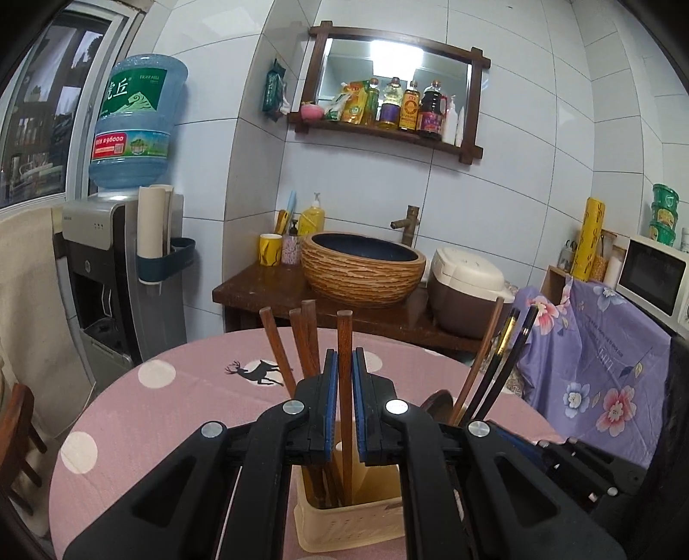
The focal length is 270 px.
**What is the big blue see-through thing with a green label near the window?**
It is a large water bottle for a dispenser.

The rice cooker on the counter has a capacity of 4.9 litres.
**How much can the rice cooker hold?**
4.9 litres

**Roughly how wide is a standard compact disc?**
About 12 cm

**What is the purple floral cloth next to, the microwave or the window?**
The microwave

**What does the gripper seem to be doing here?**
It seems to be picking a chopstick out of, or putting one into, a holder.

**depth of the rice cooker located at (467, 276)
Measure in centimetres. Round it. Format: JSON**
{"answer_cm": 57}

